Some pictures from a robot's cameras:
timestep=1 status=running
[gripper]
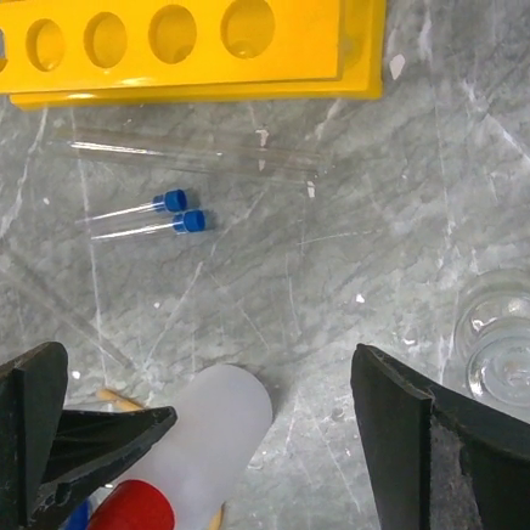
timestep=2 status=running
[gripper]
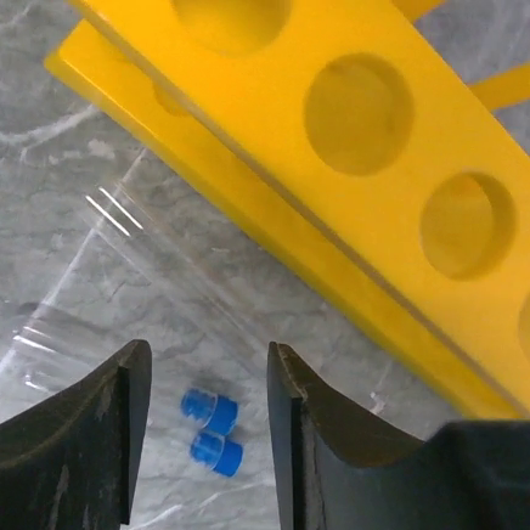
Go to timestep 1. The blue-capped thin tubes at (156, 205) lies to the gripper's left.
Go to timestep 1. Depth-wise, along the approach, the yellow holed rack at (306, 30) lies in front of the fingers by 4.4in.
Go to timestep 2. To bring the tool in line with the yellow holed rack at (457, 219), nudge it right.
